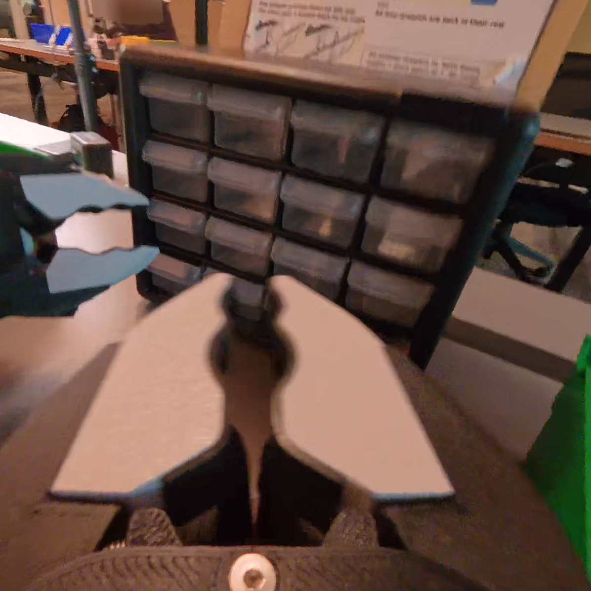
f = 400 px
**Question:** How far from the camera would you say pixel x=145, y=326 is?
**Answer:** Looks like 97 mm.

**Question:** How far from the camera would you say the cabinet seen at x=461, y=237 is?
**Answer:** Looks like 246 mm.

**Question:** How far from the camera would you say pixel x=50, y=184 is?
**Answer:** Looks like 235 mm.

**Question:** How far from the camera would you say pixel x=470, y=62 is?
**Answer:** Looks like 375 mm.

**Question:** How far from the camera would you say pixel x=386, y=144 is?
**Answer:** Looks like 243 mm.

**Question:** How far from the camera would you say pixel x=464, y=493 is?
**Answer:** Looks like 67 mm.

